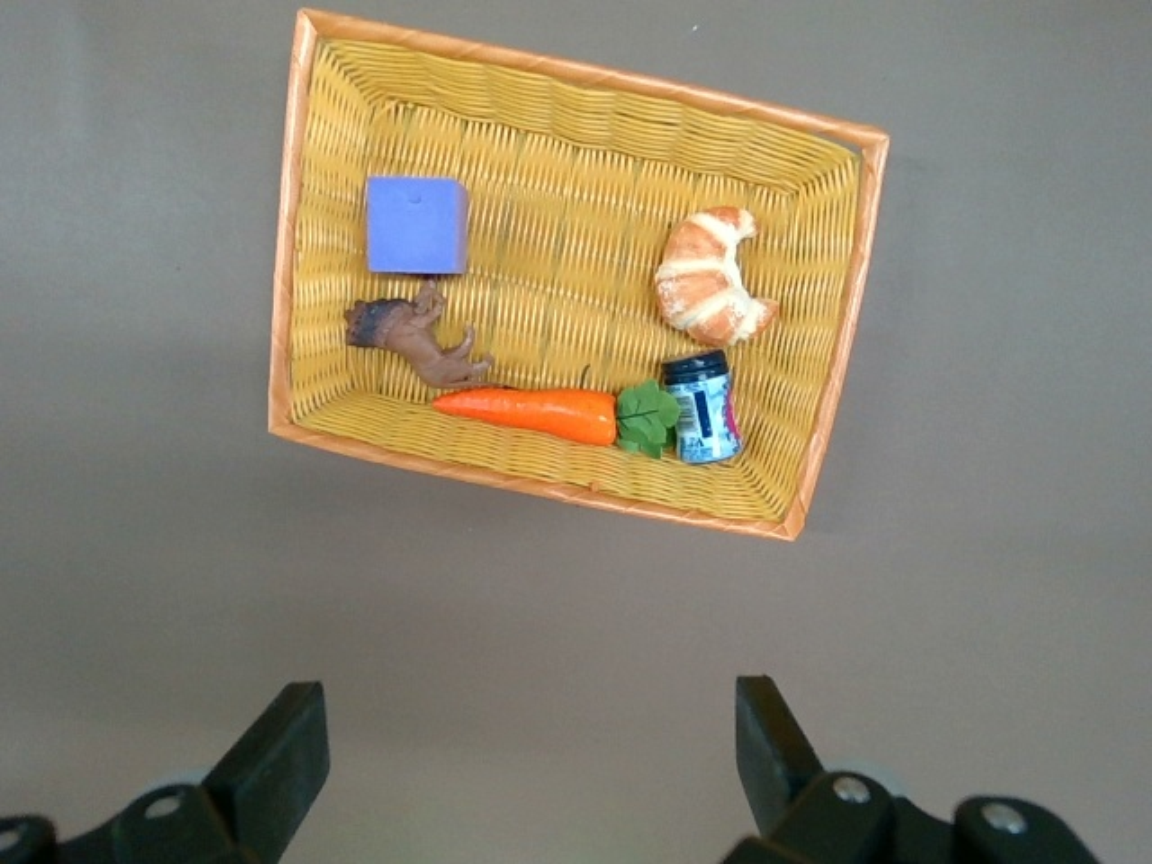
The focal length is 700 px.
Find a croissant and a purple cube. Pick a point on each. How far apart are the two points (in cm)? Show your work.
Croissant: at (711, 274), depth ≈ 48.3 cm
Purple cube: at (416, 222), depth ≈ 46.3 cm
Offset across the image ≈ 20.2 cm
Depth offset = 48.3 - 46.3 = 2.0 cm
Total distance = sqrt(offset across the image^2 + depth offset^2) = sqrt(20.2^2 + 2.0^2) = 20.3 cm
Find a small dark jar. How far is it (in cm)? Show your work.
Pixel: (701, 409)
Edges: (693, 356), (712, 460)
Apparent size = sqrt((712 - 693)^2 + (460 - 356)^2) = 106 px
Physical size ≈ 7.6 cm
Depth = focal length * physical size / apparent size = 700 * 7.6 / 106 = 50.2 cm
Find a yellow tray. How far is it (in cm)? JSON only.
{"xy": [294, 233], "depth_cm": 46.4}
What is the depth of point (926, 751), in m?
0.59
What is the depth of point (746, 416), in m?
0.54
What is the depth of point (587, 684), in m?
0.59
